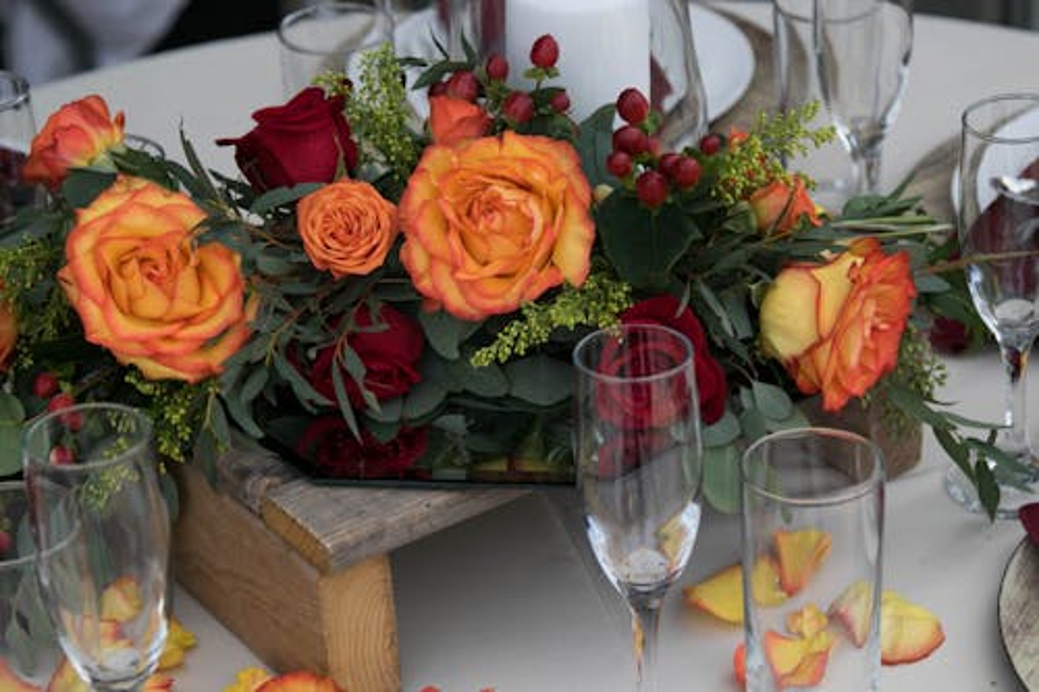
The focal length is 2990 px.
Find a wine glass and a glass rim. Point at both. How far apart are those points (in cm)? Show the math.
Wine glass: at (100, 539), depth ≈ 139.9 cm
Glass rim: at (828, 495), depth ≈ 136.8 cm
Offset across the image ≈ 33.7 cm
Depth offset = 139.9 − 136.8 = 3.1 cm
Straight-line distance = √(offset across the image² + depth offset²) = √(33.7² + 3.1²) = 33.8 cm
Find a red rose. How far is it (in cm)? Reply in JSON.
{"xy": [296, 142], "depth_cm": 158.4}
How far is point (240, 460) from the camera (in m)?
1.582
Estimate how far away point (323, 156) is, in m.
1.588
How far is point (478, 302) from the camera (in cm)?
150.6
